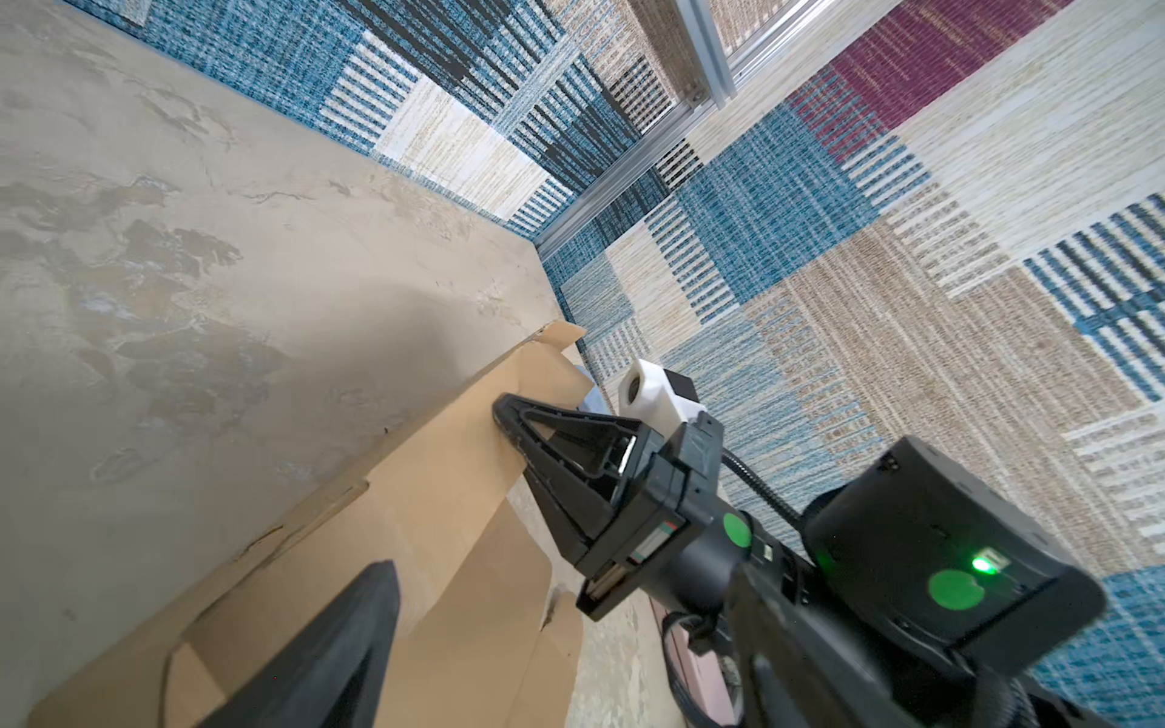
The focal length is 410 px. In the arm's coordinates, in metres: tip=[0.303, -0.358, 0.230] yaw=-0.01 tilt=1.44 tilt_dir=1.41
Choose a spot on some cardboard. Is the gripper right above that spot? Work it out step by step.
Cardboard: at (410, 514)
Going straight down, the gripper lands: below the image
Offset right in the image ≈ -0.004 m
Offset up in the image ≈ 0.045 m
Image right, in the arm's axes = (cos(yaw), sin(yaw)) = (cos(-0.01), sin(-0.01)) = (1.000, -0.010)
Image up, in the arm's axes = (-sin(yaw), cos(yaw)) = (0.010, 1.000)
Move = offset right * image right + offset up * image up = -0.004 * (1.000, -0.010) + 0.045 * (0.010, 1.000) = (-0.004, 0.045) m
Target = tip + move = (0.303, -0.358) + (-0.004, 0.045) = (0.299, -0.313) m
Length of the move = sqrt((-0.004)^2 + 0.045^2) = 0.045 m
Lined up (within 0.02 m)? 0.045 >= 0.02, so no
